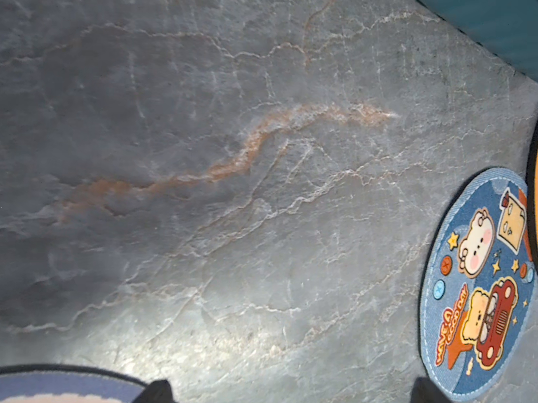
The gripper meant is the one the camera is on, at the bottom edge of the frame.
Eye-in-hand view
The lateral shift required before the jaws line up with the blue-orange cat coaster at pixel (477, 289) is 15.8 centimeters right.
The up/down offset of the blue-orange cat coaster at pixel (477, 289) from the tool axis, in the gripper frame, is 8.1 centimeters down.
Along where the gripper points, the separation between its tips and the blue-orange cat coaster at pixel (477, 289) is 14.6 centimeters.
